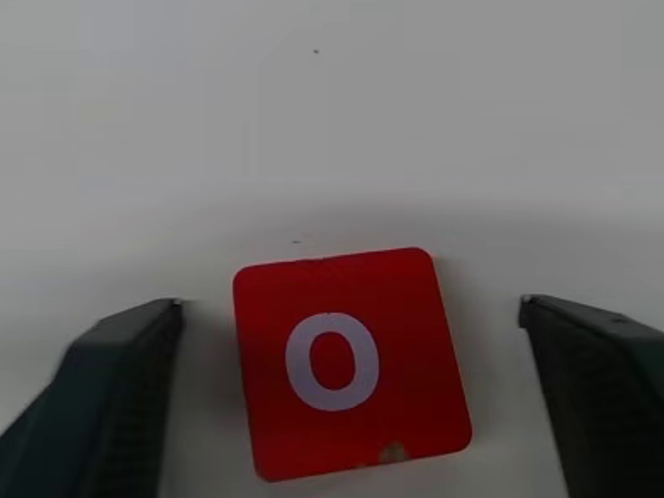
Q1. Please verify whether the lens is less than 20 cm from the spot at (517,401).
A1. Yes

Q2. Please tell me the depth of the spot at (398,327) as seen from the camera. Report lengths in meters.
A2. Its depth is about 0.103 m.

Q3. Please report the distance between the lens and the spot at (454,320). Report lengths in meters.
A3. It's roughly 0.115 m from the lens.

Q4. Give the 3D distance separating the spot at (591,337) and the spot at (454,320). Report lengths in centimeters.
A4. roughly 3.3 cm

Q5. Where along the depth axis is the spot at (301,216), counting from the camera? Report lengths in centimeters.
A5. Maybe 11.7 cm.

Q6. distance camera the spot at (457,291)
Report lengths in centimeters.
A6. Maybe 11.7 cm.

